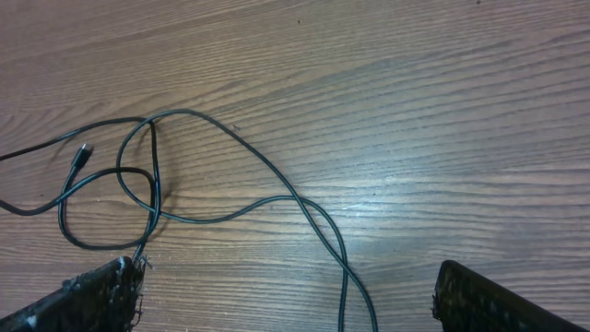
remaining TCP advance to the small plug @ (85,151) (cm) = 25
L/R offset from the jaws to the small plug @ (85,151) (cm) = left by 25
